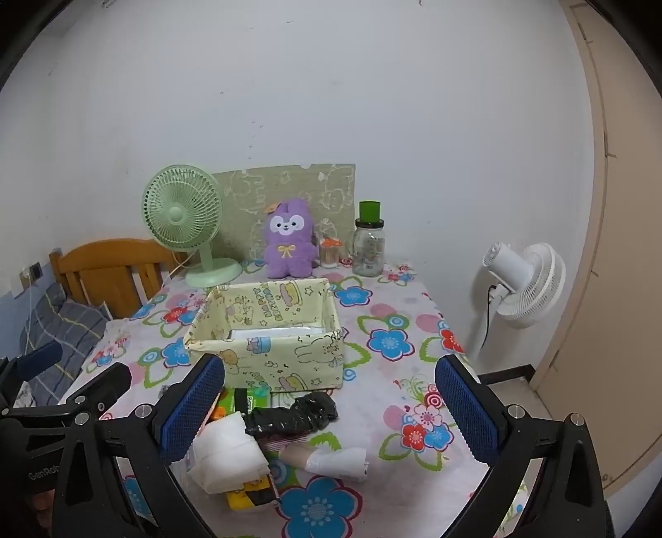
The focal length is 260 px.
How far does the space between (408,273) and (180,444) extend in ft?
2.183

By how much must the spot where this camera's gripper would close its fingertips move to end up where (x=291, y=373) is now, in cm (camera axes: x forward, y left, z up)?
(17.3, 4.8, -7.6)

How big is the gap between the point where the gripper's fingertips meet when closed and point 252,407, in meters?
0.209

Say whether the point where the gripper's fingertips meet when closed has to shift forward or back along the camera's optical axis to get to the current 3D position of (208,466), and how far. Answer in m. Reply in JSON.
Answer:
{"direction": "forward", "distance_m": 0.048}

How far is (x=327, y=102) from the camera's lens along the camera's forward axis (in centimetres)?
58.3

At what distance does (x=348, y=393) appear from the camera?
12.77 inches

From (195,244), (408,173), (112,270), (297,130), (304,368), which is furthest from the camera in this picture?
(112,270)

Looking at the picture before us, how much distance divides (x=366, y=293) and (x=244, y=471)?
458 mm

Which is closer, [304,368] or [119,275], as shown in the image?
[304,368]

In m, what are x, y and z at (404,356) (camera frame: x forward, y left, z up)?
(0.385, -0.120, -0.117)

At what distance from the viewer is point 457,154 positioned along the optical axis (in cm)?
63.5

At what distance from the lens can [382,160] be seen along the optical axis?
2.159 ft

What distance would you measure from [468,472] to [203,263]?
73.9 cm

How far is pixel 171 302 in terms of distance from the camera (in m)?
0.551

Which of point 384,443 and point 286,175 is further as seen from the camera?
point 286,175

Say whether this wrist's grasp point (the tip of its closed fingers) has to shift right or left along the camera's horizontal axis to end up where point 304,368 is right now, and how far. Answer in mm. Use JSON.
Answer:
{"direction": "left", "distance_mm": 31}

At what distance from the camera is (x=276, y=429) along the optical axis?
0.227 m

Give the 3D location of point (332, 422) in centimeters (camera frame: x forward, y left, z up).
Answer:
(28.2, -0.4, -17.2)

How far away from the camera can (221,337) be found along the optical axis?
383 mm

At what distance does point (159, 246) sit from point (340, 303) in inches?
25.61

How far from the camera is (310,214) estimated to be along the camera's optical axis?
27.08 inches

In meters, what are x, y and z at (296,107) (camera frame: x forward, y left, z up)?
(0.590, 0.092, 0.494)

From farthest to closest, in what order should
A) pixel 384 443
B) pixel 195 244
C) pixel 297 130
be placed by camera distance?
pixel 297 130 > pixel 195 244 > pixel 384 443

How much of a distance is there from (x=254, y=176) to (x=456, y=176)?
61.2 centimetres

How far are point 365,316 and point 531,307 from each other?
49.3 cm

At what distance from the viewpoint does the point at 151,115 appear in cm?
55.0

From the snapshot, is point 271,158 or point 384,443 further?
point 271,158
